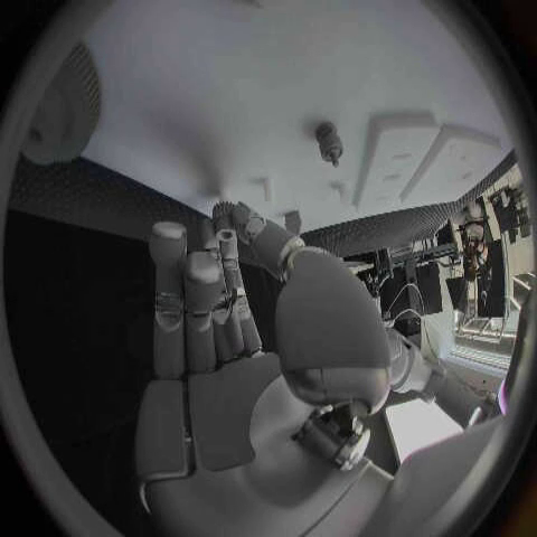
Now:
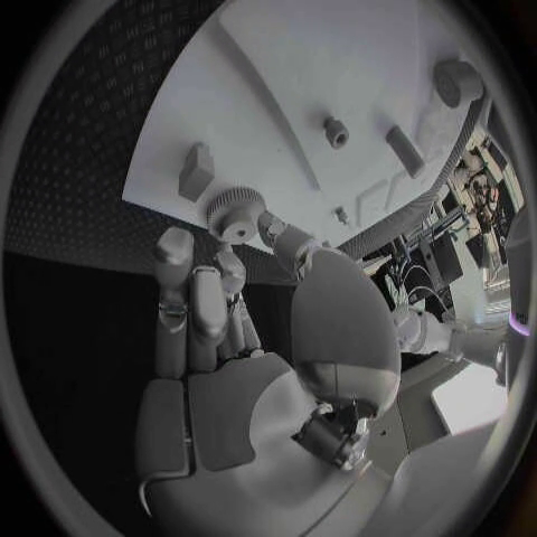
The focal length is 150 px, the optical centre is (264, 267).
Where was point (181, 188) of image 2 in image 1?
moved
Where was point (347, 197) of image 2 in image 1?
[349, 102]
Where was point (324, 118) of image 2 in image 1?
moved
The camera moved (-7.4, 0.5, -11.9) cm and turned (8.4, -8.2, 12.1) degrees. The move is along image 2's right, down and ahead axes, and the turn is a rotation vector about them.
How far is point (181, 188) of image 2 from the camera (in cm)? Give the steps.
Same point in image 1: it moved, so can't triangulate
Depth by eye ≈ 7.3 cm
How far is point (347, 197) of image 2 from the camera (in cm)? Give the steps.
Same point in image 1: (349, 102)
Lens distortion: too large to triangulate
Depth by eye ≈ 17.7 cm
